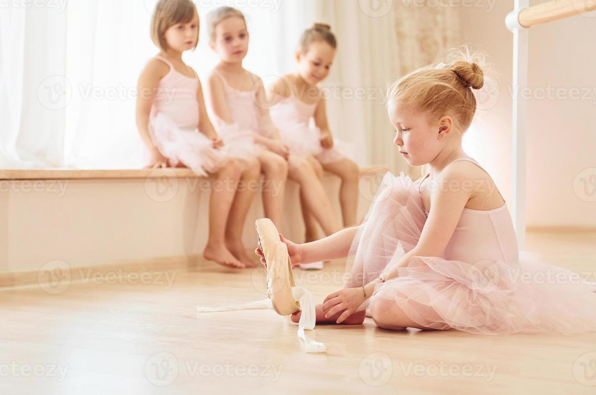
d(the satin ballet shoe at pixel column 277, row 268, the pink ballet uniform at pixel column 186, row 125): 117cm.
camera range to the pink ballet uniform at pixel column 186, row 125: 300cm.
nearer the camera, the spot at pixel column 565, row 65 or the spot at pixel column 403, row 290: The spot at pixel column 403, row 290.
